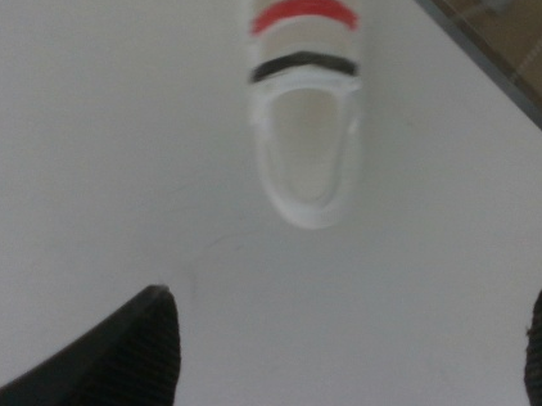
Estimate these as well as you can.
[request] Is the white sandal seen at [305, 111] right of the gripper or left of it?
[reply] left
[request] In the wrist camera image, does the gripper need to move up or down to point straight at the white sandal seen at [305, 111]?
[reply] up
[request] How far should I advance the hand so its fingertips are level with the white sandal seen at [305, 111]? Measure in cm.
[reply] 10.9 cm
